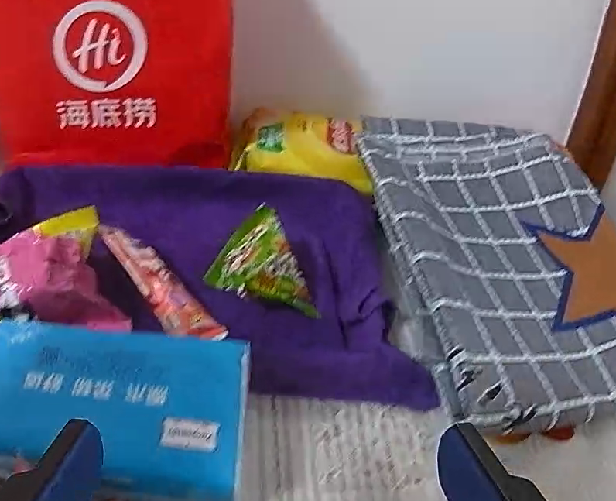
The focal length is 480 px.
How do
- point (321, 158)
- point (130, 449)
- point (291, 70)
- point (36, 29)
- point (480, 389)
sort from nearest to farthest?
point (130, 449) → point (480, 389) → point (36, 29) → point (321, 158) → point (291, 70)

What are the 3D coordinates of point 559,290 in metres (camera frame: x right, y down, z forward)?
(0.226, 0.031, 0.382)

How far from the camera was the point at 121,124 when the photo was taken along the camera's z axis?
1.309 ft

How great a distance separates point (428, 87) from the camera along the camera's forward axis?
0.54 metres

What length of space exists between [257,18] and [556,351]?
16.92 inches

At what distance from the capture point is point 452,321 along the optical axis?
11.98 inches

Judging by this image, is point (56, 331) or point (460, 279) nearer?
point (56, 331)

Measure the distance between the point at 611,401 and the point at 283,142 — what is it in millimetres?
372

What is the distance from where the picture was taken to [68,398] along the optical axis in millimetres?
208

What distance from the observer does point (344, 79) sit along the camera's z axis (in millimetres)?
524

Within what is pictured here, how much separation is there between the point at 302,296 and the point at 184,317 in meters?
0.09

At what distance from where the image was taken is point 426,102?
552mm

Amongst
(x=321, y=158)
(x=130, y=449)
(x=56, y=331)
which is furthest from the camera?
(x=321, y=158)

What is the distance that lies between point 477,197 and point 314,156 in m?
0.17

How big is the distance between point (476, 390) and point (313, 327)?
0.12 metres

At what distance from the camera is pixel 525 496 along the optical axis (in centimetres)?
7.6

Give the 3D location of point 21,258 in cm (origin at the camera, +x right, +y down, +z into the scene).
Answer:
(-18.8, 0.1, 27.3)

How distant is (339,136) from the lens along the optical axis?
1.603ft

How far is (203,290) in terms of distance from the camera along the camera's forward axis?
0.35m

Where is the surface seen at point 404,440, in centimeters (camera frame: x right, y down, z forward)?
(6.3, 11.9, 28.1)

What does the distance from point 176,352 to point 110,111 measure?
10.18 inches

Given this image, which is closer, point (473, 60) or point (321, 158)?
point (321, 158)

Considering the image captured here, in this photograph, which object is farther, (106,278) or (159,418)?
(106,278)
